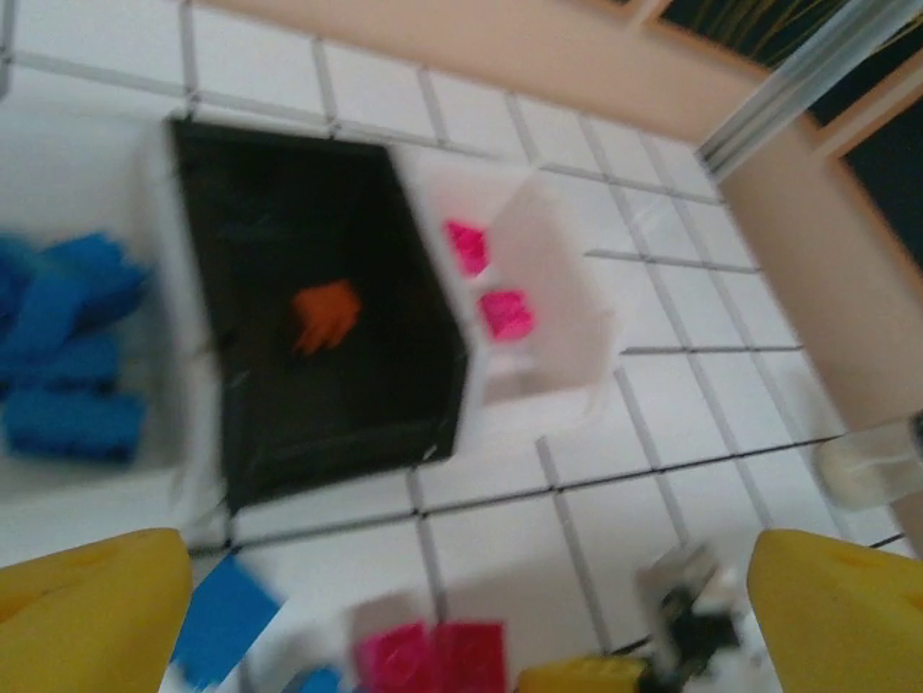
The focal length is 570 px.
To place the blue lego at pixel column 232, row 607 at the magenta-pink lego at pixel column 508, row 316, which direction across the image would it travel, left or right? Right.
Given that the magenta square brick at pixel column 469, row 648 won't move, must the blue lego at pixel column 232, row 607 go left or right to reach it? Right.
Should the gripper move down or up in the image to stay away from the blue lego at pixel column 232, row 607? Up.
quick one: in the image, would the magenta-pink lego at pixel column 508, row 316 go down or up to get to the magenta square brick at pixel column 469, row 648? Down.
Is the blue lego at pixel column 232, row 607 at a smaller or larger distance from the camera than the magenta-pink lego at pixel column 508, row 316? Say closer or farther. Closer.
